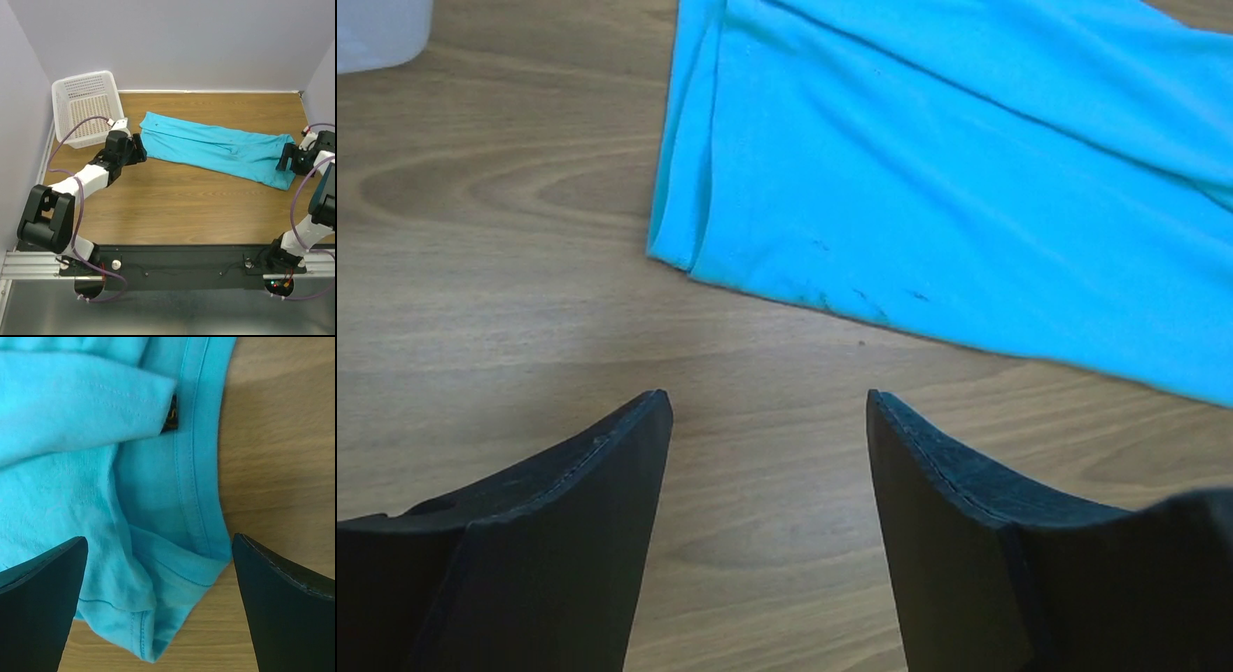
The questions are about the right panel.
[request] Which is closer: the point at (610, 275), the t-shirt @ (954, 183)?
[reply] Closer: the point at (610, 275)
[request] 40 centimeters — is the point at (395, 285) closer than that to the camera? True or false?
[reply] true
[request] Can you tell how far the point at (465, 141) is from the camera? Give it in cm.
[reply] Around 19.8 centimeters.
[request] What's the camera depth reading for the point at (1065, 369)? Give it in cm.
[reply] It's about 28.5 centimeters away.
[request] What's the z-distance of the point at (1150, 366) from the camera? Give it in cm.
[reply] The depth is 29.7 centimeters.
[request] Please report the distance between the lens and the point at (1005, 74). Give it in cm.
[reply] It's about 27.6 centimeters away.
[request] If you measured straight from the t-shirt @ (954, 183) to the point at (1005, 74) with a ruler, what would you get? Give it in cm.
[reply] About 6.7 centimeters apart.
